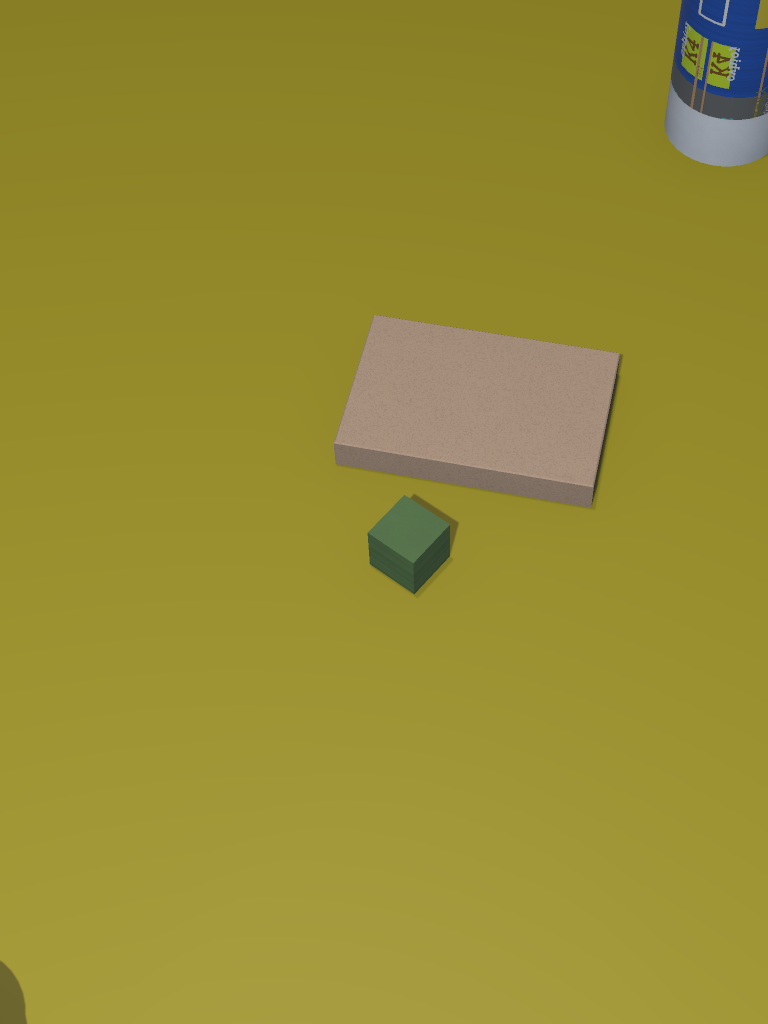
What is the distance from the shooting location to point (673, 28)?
1.152 meters

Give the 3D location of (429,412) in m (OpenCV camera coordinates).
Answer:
(0.026, -0.057, 0.940)

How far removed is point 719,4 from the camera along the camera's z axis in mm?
976

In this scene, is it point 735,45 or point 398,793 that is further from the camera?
point 735,45

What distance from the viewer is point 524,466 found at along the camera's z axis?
91.7cm

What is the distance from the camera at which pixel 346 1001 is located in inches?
30.39

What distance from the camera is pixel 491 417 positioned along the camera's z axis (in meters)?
0.937

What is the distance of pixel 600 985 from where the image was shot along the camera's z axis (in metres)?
0.772

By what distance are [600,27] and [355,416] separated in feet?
1.299

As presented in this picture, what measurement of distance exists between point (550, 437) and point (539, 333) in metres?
0.098

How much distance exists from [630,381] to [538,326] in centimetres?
6.9

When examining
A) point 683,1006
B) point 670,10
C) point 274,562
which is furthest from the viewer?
point 670,10

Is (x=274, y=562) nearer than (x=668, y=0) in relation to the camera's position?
Yes

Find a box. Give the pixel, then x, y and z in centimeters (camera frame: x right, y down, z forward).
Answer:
(479, 410), at (5.5, -5.8, 94.0)

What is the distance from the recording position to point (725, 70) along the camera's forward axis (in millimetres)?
1011

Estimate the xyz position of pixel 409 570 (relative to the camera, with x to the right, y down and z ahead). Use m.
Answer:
(0.014, 0.031, 0.880)

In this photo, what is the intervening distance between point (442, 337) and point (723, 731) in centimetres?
28.7

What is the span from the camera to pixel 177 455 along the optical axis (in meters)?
0.956
